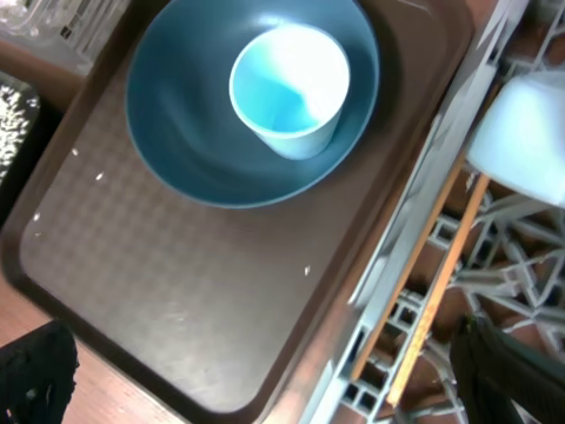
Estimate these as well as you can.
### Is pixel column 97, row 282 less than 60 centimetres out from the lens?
yes

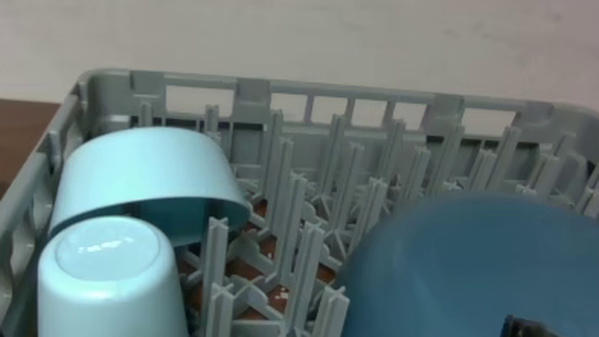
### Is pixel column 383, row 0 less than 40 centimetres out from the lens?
no

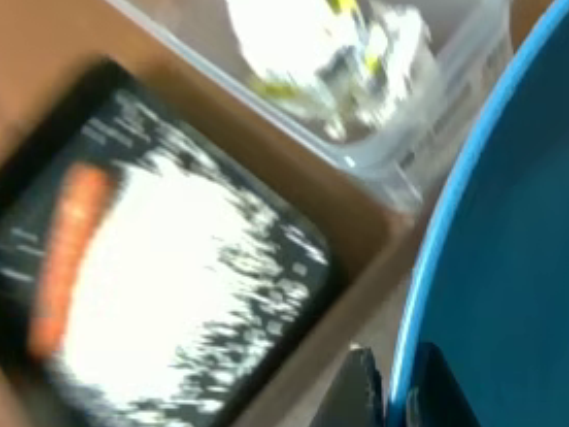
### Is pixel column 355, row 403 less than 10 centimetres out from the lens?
yes

